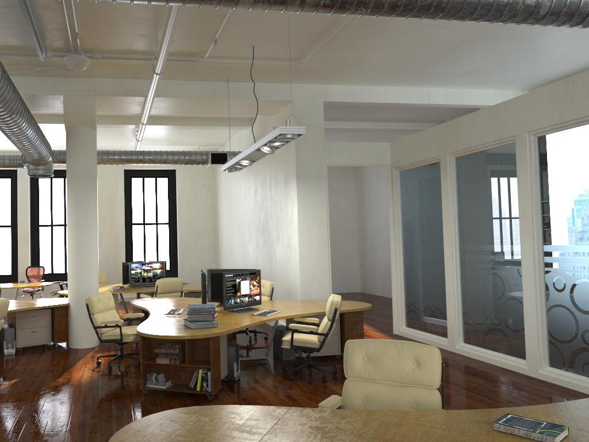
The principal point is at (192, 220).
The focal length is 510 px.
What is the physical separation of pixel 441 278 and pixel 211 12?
17.3ft

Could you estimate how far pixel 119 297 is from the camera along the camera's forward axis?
49.3 ft

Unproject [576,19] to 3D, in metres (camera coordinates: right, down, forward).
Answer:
(3.02, -1.59, 4.01)

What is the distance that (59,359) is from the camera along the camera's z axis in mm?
7602

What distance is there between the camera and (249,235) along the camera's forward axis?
1182 centimetres

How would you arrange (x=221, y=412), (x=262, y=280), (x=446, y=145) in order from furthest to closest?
(x=262, y=280)
(x=446, y=145)
(x=221, y=412)

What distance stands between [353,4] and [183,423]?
306 cm

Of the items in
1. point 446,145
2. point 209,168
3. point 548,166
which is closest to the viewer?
point 548,166

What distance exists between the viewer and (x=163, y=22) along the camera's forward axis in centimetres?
632

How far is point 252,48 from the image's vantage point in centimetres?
723

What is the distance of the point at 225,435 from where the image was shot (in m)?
2.54

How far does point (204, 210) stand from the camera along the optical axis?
51.2 ft

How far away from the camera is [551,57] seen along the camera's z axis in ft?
26.0

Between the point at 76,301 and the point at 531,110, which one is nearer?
the point at 531,110

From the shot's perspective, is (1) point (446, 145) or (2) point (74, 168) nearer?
(1) point (446, 145)

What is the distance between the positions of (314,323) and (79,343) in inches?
155

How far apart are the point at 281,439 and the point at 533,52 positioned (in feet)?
25.7

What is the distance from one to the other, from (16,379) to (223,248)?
28.6 feet

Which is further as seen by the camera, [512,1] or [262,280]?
[262,280]

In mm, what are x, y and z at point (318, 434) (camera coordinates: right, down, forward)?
(624, 1057, 2530)

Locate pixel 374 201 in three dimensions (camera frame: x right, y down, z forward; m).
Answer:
(5.48, -0.58, 15.39)

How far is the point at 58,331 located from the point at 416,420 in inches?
268

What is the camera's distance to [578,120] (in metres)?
5.51
